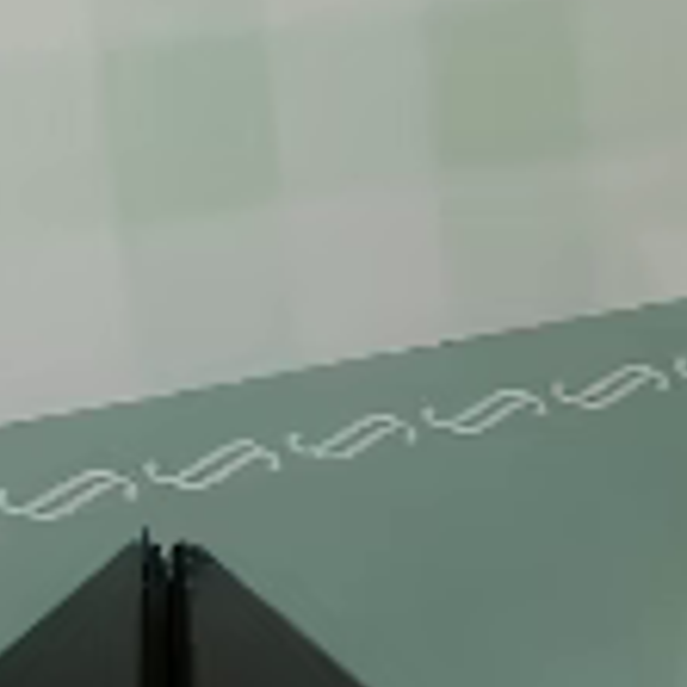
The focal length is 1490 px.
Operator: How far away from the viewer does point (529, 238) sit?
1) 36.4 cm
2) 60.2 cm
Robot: 1) 36.4 cm
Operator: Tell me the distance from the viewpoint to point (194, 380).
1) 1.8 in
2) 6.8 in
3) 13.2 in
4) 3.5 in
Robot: 3) 13.2 in
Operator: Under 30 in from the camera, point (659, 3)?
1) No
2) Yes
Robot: 2) Yes
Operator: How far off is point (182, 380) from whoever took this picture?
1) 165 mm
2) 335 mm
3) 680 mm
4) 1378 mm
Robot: 2) 335 mm
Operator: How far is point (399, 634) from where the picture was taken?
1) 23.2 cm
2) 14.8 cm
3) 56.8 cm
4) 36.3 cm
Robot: 4) 36.3 cm
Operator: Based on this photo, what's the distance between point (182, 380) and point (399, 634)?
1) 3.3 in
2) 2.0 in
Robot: 1) 3.3 in
